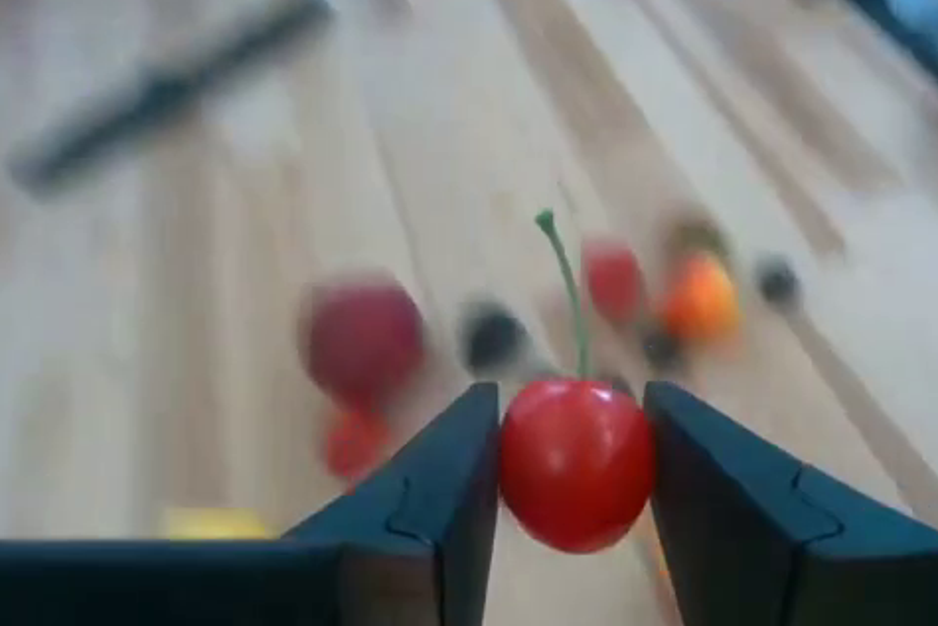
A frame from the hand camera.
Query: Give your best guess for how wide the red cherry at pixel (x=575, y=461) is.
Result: 0.021m
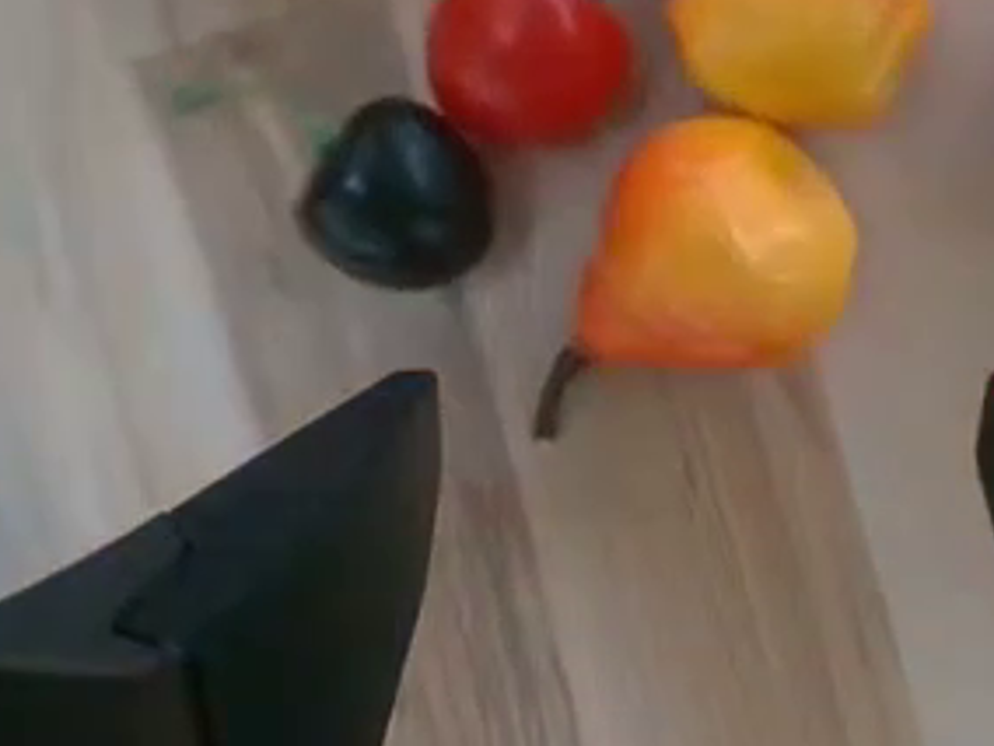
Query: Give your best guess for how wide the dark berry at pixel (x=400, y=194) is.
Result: 0.023m
